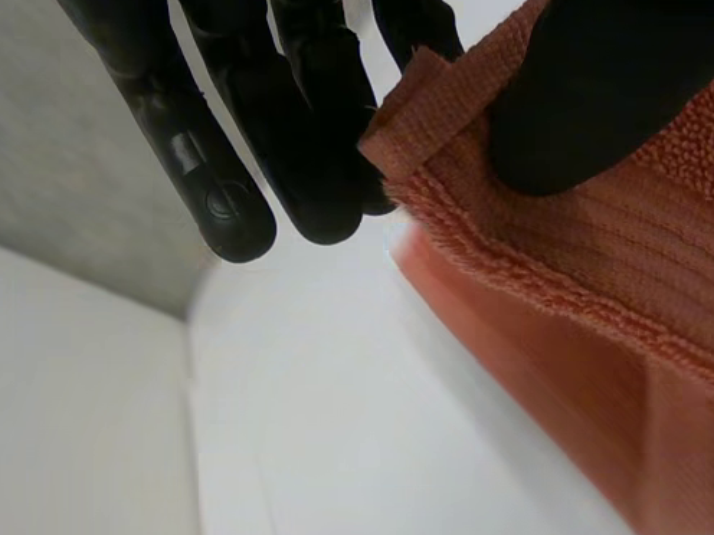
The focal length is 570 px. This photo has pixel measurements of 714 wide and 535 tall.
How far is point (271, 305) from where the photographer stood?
0.475 m

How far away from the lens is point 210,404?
49.1 cm

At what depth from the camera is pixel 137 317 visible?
66.7 centimetres

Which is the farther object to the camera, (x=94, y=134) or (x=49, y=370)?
(x=94, y=134)

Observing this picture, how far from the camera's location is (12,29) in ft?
1.896

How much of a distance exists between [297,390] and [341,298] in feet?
0.220

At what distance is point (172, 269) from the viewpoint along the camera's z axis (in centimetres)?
73.2

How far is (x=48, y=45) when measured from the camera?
23.36 inches

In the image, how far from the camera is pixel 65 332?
22.19 inches

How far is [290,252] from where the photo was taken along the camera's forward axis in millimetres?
498

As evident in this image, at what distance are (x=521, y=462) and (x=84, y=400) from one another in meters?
0.408

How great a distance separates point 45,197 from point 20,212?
0.101 ft

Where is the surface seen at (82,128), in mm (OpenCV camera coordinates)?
(-304, -155, 634)

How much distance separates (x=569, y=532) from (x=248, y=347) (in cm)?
32.9

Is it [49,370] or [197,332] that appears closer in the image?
[49,370]

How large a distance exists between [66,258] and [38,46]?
0.237 metres

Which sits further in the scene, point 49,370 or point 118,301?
point 118,301

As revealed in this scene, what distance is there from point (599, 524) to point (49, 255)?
0.665 meters

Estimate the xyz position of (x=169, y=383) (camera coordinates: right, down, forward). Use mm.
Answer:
(-187, 116, 578)

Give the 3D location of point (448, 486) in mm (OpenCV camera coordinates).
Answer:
(38, 91, 235)

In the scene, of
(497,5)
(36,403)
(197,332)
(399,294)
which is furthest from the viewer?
(197,332)

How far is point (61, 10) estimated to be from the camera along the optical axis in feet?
1.916

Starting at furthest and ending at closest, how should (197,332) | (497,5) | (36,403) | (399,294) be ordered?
(197,332)
(36,403)
(497,5)
(399,294)
